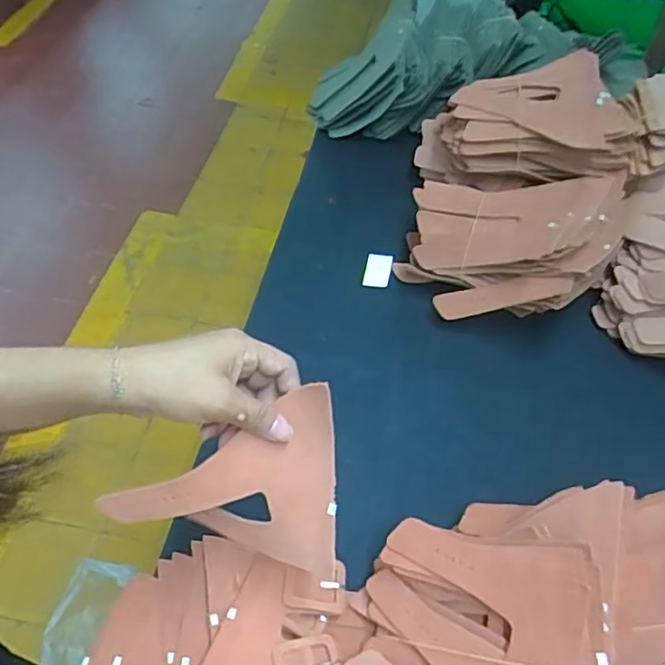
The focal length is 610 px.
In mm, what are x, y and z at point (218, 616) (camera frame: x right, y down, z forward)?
(-91, 227, 490)

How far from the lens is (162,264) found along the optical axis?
184.7 centimetres

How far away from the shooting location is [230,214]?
1.92 m

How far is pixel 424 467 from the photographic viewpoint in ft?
2.02

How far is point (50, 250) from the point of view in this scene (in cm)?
198.8

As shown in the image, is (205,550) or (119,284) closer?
(205,550)

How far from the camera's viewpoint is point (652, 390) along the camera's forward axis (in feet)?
2.18

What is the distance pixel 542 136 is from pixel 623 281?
189 mm

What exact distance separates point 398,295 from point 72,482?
3.113 ft

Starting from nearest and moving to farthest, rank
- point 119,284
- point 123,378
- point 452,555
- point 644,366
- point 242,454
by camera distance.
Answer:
point 123,378 → point 242,454 → point 452,555 → point 644,366 → point 119,284

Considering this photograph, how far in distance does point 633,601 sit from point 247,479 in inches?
10.81

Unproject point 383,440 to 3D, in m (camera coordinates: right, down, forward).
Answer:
(0.053, 0.111, 0.634)

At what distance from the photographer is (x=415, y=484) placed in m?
0.60

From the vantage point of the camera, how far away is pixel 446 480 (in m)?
0.61

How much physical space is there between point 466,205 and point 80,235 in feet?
5.29

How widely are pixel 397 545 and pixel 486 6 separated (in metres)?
0.84

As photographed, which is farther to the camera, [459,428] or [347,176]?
[347,176]

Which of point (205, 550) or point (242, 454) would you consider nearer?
point (242, 454)

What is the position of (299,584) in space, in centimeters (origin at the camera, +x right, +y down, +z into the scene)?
(-2.8, 20.9, 51.0)

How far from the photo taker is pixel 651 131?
2.185 ft

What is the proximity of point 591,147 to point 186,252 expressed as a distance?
1384mm

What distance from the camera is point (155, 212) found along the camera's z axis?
6.411 ft

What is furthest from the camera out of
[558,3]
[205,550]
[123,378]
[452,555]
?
[558,3]
